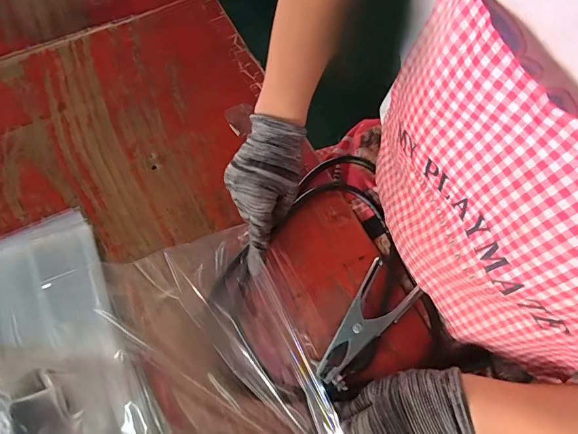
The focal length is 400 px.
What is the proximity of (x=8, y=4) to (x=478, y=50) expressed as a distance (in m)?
0.636

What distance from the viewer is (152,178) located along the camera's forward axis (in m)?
0.470

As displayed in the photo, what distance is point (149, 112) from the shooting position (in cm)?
50.1

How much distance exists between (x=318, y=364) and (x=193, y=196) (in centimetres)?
23.0

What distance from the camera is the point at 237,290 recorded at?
41.1cm

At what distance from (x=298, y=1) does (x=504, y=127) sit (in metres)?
0.249

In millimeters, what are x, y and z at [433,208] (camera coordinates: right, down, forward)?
(115, -7, 318)

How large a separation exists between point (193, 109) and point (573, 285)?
1.420ft

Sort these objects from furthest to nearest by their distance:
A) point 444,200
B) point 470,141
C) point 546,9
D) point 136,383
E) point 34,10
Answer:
1. point 34,10
2. point 136,383
3. point 444,200
4. point 470,141
5. point 546,9

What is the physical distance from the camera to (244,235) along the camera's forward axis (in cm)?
42.6

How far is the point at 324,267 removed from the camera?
0.442 m

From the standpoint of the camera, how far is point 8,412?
309 mm

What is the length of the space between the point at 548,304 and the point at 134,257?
1.239ft

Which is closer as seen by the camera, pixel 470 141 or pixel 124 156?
pixel 470 141

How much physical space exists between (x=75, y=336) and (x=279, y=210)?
0.772 ft

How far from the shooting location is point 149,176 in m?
0.471

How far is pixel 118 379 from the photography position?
38.2cm

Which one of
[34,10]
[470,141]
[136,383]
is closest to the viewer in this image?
[470,141]

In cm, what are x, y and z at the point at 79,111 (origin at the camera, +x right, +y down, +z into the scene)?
(-26.0, -13.2, 49.8)

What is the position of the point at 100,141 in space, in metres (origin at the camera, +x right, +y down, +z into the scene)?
(-0.229, -0.092, 0.486)

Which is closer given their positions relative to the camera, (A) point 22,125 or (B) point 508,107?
(B) point 508,107

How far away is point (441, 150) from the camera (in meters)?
0.278

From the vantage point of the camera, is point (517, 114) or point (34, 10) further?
point (34, 10)
